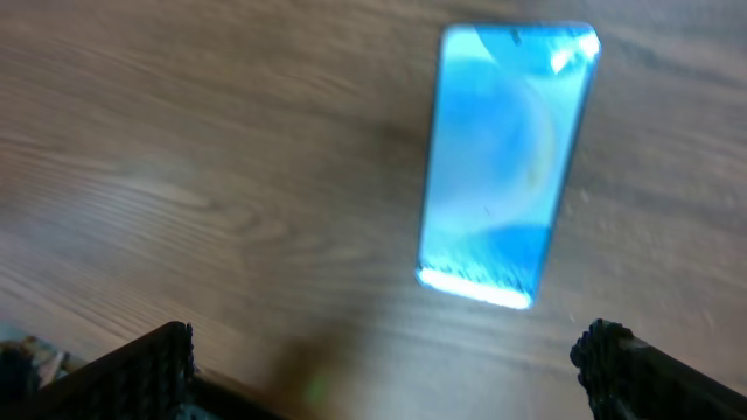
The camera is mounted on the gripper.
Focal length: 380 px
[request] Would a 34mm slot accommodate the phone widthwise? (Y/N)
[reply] N.
